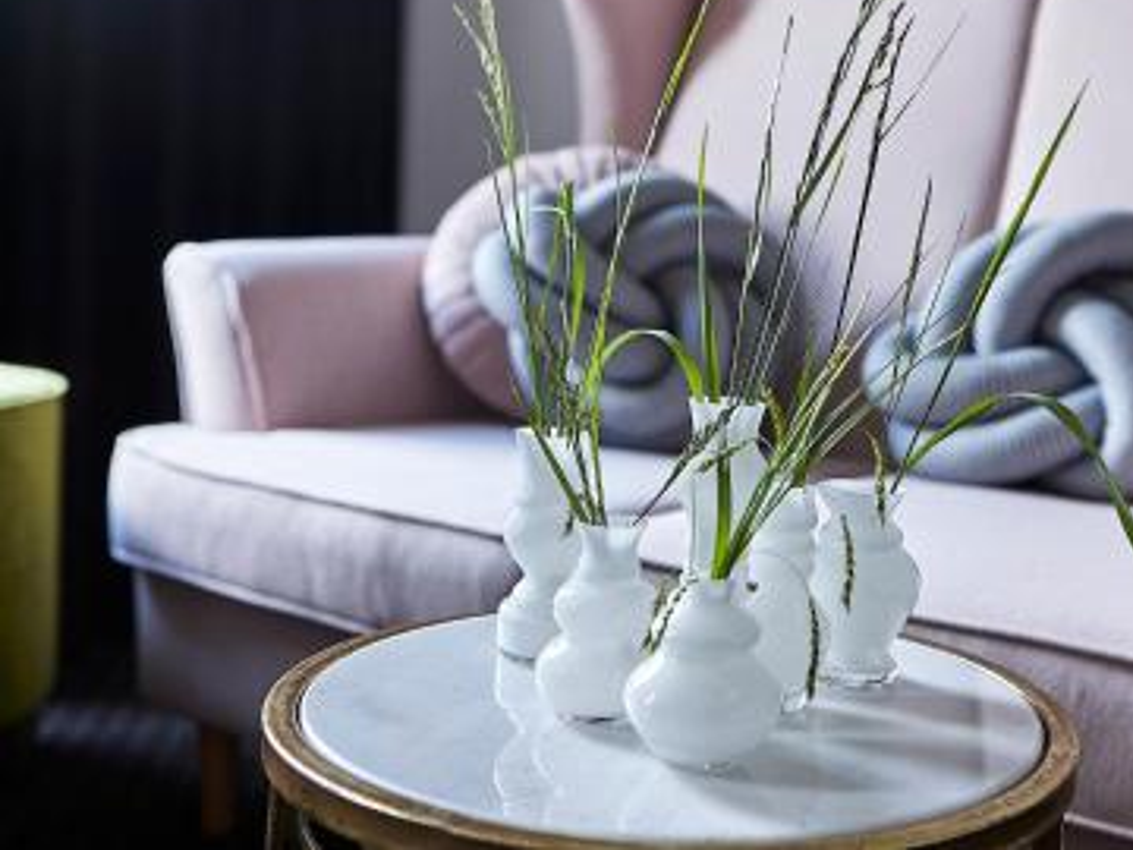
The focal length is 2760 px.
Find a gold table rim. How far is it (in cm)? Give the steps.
Pixel: (457, 829)
Edge pixels: (269, 772), (1074, 785)
Span in pixels = sqrt((1074 - 269)^2 + (785 - 772)^2) = 805 px
Physical span ≈ 42.3 cm
Distance from the camera = focal length * physical span / span in pixels = 2760 * 42.3 / 805 = 145.0 cm
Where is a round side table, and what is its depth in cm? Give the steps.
Pixel: (602, 788)
Edge pixels: (262, 750), (1074, 776)
Span in pixels = sqrt((1074 - 262)^2 + (776 - 750)^2) = 812 px
Physical span ≈ 43.6 cm
Distance from the camera = focal length * physical span / span in pixels = 2760 * 43.6 / 812 = 148.2 cm
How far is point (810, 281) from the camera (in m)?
2.376
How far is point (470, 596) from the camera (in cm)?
196.1
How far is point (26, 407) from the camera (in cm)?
216.2
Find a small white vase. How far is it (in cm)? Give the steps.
Pixel: (536, 549)
Edge pixels: (527, 659), (549, 439)
Span in pixels = sqrt((549 - 527)^2 + (659 - 439)^2) = 221 px
Physical span ≈ 13.1 cm
Distance from the camera = focal length * physical span / span in pixels = 2760 * 13.1 / 221 = 163.6 cm
